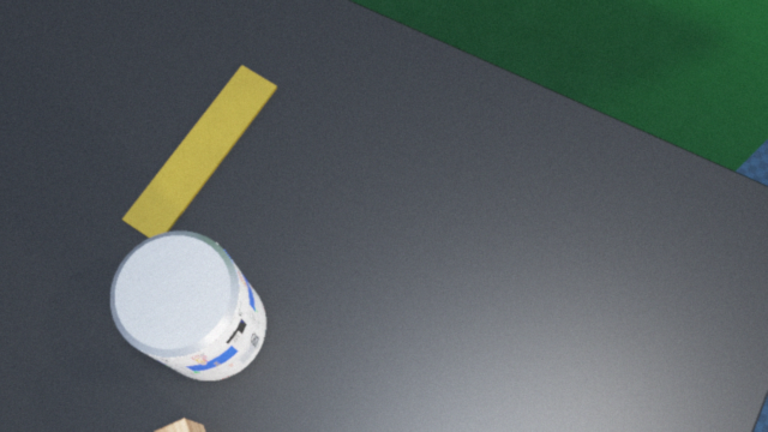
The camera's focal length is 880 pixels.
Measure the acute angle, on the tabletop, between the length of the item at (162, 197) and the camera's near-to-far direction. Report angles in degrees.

38°

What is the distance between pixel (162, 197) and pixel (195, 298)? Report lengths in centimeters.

15.4 cm

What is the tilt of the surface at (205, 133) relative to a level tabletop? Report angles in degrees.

0°

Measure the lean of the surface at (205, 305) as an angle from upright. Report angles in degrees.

90°

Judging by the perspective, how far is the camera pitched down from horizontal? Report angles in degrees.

72°

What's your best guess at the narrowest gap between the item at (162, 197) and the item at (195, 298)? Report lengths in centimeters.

3.6 cm

